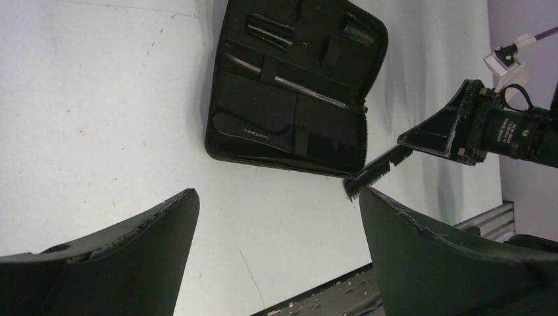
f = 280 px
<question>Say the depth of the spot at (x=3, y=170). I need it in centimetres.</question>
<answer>The depth is 19.5 cm.</answer>
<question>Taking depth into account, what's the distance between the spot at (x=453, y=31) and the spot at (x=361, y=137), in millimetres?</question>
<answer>Approximately 374 mm.</answer>
